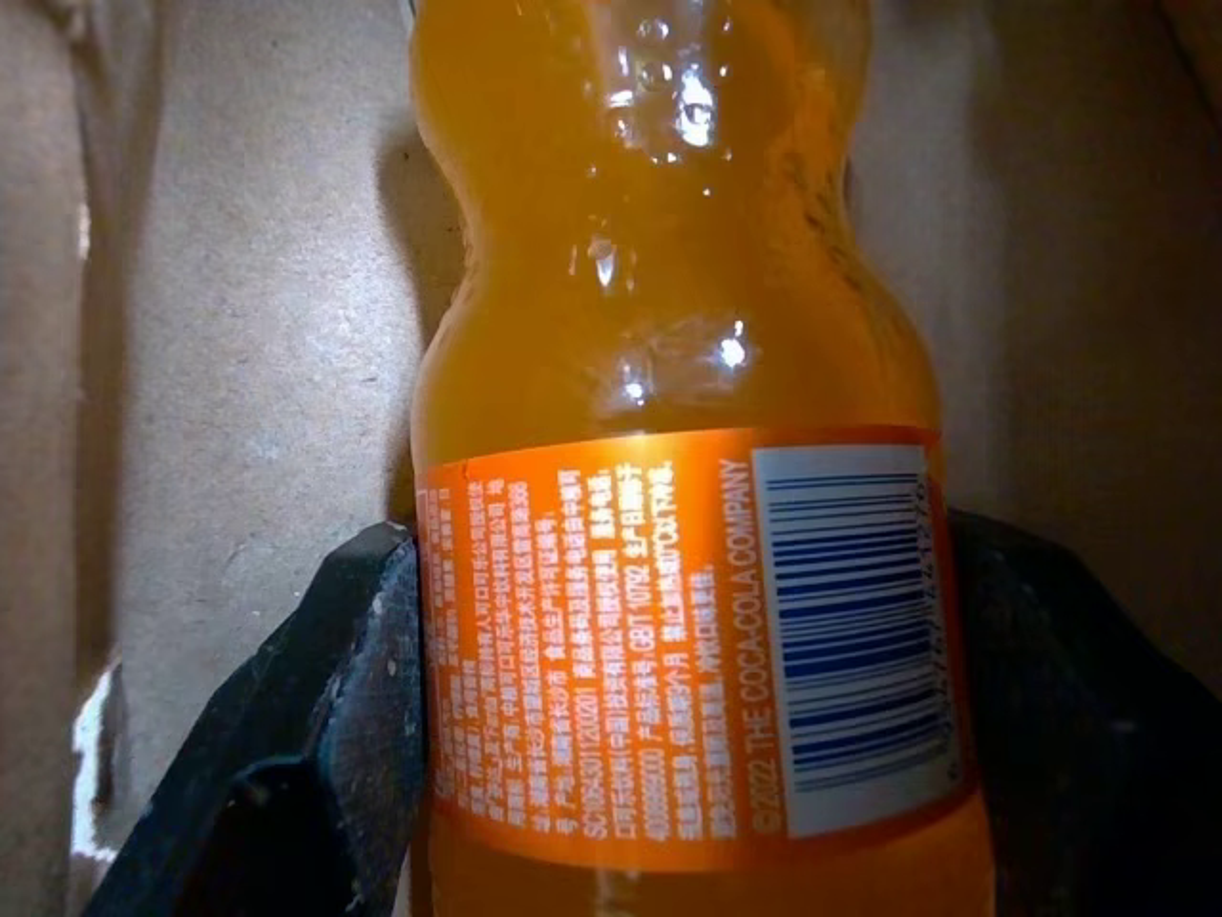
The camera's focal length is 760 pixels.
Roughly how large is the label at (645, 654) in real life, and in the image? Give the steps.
Actual span ≈ 5.2 cm
Edge pixels: (431, 673), (956, 627)
Apparent span = sqrt((956 - 431)^2 + (673 - 627)^2) = 527 px
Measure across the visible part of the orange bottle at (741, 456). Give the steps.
Actual span ≈ 5.3 cm
Edge pixels: (419, 470), (938, 448)
Apparent span = sqrt((938 - 419)^2 + (470 - 448)^2) = 519 px
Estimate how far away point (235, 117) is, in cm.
10.8
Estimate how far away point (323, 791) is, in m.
0.061
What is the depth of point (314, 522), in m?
0.100
